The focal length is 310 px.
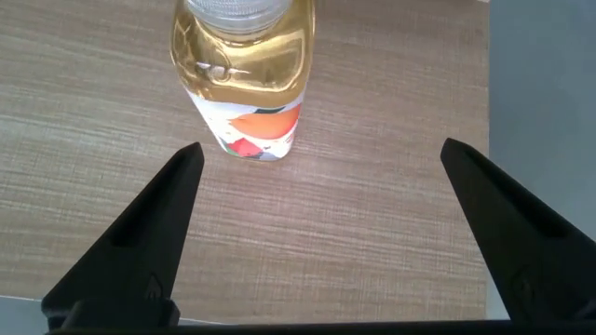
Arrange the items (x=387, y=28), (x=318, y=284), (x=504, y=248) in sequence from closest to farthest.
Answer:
(x=504, y=248), (x=318, y=284), (x=387, y=28)

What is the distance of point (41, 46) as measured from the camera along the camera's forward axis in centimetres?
26.9

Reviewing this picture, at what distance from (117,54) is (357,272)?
0.916ft

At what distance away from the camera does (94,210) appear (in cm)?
23.8

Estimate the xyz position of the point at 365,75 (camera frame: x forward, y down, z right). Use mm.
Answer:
(283, -84, 63)

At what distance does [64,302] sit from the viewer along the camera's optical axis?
6.1 cm

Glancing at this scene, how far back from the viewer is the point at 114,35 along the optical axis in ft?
0.91

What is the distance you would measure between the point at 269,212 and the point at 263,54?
159mm

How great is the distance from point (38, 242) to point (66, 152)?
7.2cm

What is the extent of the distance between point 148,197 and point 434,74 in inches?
11.11

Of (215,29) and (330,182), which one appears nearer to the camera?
(215,29)

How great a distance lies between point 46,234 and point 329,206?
0.22 meters

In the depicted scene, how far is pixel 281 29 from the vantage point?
0.348ft

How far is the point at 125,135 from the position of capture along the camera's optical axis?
254 millimetres

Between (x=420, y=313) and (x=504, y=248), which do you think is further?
(x=420, y=313)

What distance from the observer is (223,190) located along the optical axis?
0.817 feet

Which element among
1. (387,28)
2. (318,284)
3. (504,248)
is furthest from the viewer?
(387,28)

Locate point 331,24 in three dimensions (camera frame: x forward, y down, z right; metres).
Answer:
(0.293, -0.136, 0.033)

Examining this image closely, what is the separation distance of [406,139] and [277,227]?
0.14m

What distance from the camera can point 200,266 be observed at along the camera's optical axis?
9.26 inches

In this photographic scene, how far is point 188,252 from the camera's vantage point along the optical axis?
23.7 cm

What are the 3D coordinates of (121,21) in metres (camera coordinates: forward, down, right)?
(0.280, -0.134, -0.162)
